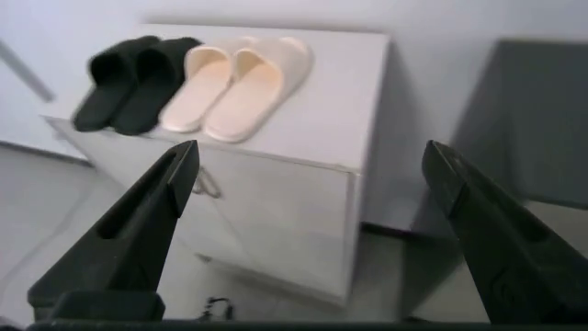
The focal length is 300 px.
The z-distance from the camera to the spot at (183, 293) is 1084 mm.
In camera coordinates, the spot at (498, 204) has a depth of 87 mm.
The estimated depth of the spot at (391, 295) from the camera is 1028 mm.
